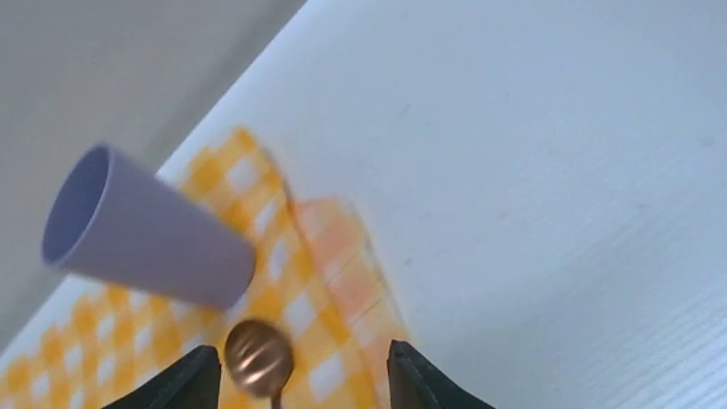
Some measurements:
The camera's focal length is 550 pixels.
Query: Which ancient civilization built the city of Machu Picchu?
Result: The Inca civilization built Machu Picchu.
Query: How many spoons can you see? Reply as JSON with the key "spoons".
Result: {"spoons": 1}
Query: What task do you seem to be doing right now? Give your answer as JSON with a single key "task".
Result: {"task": "reaching for the spoon on the checkered cloth"}
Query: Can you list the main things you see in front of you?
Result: Cup, spoon, checkered cloth, white table
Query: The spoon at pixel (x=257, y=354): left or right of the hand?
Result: left
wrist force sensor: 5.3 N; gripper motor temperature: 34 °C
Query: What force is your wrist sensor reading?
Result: 5.3 N
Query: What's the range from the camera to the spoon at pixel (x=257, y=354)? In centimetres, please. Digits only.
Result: 35
